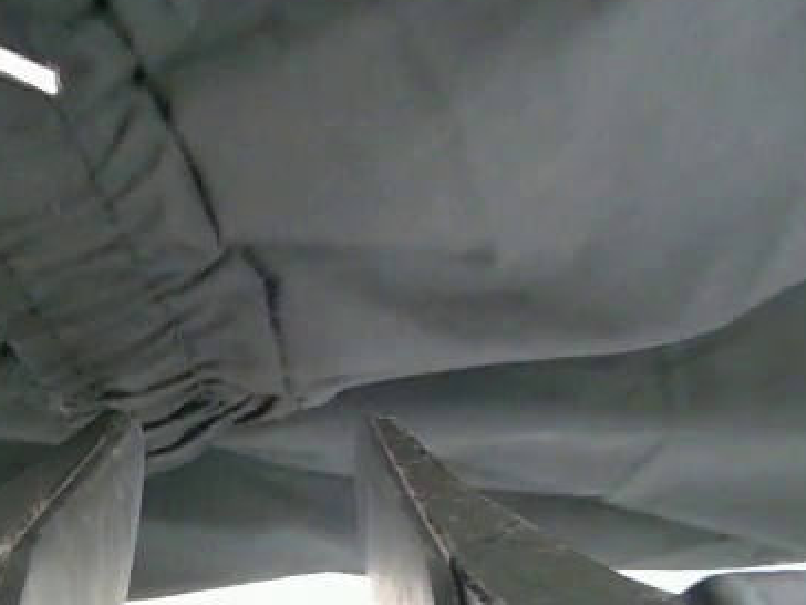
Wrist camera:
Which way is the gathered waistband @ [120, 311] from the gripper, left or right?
left
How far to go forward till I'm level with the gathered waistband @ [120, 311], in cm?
2.1
